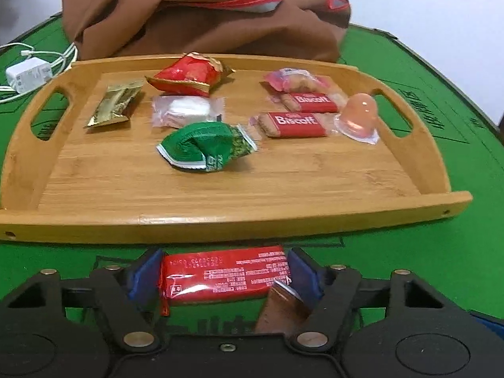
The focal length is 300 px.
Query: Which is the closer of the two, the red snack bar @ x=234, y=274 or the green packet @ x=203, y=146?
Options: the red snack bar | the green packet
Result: the red snack bar
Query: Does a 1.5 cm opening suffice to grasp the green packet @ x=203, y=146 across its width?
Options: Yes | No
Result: No
